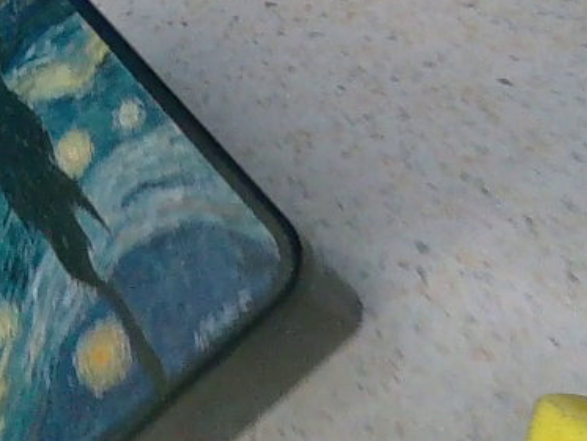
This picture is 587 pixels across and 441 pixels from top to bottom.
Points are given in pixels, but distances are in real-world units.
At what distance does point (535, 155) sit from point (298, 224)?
0.289ft

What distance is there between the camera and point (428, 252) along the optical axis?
0.23m

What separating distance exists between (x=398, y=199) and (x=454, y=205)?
0.02 meters

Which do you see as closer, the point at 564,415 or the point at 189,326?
the point at 564,415

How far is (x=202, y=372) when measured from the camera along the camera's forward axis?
0.484 feet

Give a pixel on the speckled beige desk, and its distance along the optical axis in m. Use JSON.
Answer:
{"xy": [499, 51], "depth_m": 0.240}

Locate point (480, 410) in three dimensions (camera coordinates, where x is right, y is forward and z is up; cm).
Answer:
(5.9, 20.6, -6.0)

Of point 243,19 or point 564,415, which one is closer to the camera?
point 564,415

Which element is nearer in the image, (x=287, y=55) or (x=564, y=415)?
(x=564, y=415)

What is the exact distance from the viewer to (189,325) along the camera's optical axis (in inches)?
5.95

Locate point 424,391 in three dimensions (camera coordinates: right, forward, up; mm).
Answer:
(43, 213, -57)

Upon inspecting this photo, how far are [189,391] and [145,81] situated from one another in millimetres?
90

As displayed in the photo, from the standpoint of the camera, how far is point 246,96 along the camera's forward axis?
0.886 feet

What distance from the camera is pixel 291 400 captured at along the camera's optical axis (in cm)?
22.5

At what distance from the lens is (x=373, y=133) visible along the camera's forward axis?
246 mm

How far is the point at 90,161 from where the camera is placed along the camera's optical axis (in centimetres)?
17.6

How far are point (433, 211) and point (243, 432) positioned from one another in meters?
0.11

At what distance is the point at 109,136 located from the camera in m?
0.18
